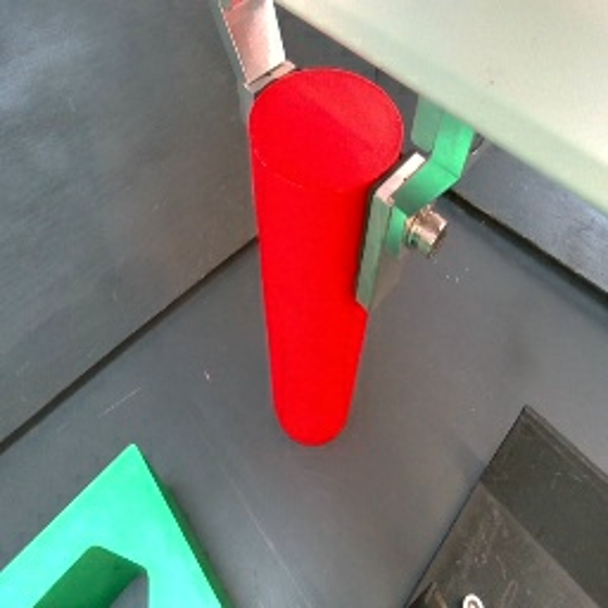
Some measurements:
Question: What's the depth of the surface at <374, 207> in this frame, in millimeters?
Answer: 109

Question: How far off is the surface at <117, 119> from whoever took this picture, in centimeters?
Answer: 25.4

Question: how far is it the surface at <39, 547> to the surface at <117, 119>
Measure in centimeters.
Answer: 20.0

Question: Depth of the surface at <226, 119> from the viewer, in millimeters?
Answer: 290

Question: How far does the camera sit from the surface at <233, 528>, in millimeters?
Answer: 205

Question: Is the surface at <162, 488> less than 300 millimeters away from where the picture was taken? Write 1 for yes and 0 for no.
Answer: 1

